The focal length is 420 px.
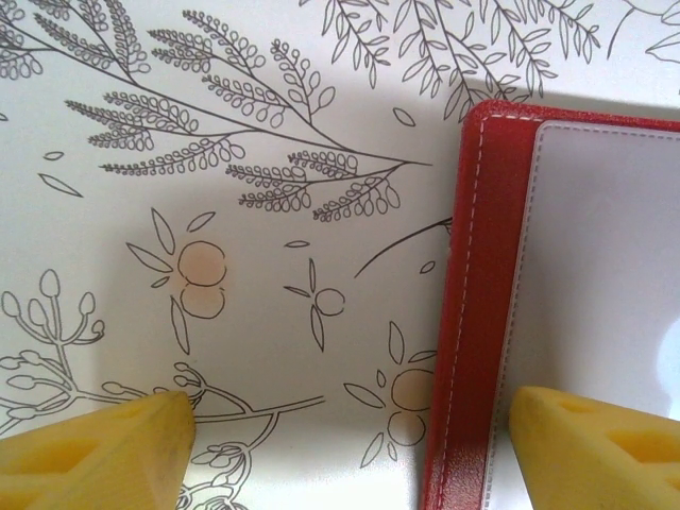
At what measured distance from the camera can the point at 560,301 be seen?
9.2 centimetres

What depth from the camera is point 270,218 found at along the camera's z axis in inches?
3.59

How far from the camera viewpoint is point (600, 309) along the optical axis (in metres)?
0.09

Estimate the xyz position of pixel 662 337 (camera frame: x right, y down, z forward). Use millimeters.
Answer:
(75, 19, 96)

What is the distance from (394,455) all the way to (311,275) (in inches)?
1.93

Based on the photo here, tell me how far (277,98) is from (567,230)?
0.225ft

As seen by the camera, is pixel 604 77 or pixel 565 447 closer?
pixel 565 447

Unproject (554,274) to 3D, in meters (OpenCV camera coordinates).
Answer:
(0.046, 0.004, 0.091)

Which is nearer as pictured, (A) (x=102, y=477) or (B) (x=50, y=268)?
(A) (x=102, y=477)

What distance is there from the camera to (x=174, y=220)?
0.09 meters

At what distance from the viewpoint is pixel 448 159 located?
93 millimetres

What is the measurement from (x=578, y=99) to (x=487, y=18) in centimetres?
2.8

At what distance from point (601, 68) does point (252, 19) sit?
0.258ft

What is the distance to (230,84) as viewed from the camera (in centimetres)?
8.7

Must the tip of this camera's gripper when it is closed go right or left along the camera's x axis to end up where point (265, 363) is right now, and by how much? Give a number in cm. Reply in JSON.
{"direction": "left", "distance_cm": 2.0}

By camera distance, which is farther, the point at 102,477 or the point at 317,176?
the point at 317,176

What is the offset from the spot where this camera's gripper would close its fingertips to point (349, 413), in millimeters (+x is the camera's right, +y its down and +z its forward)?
(-1, 3, 5)

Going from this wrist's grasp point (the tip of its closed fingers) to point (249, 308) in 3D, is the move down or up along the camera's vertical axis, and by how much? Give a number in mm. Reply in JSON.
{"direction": "up", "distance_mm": 22}

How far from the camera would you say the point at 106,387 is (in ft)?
0.30

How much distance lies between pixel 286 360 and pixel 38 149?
69 millimetres

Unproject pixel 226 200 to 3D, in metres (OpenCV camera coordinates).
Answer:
(-0.025, -0.012, 0.090)

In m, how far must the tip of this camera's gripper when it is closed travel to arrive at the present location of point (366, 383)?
0.007

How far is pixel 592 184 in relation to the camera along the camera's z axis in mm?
88

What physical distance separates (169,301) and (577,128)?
0.10 metres

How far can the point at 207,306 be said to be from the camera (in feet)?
0.30
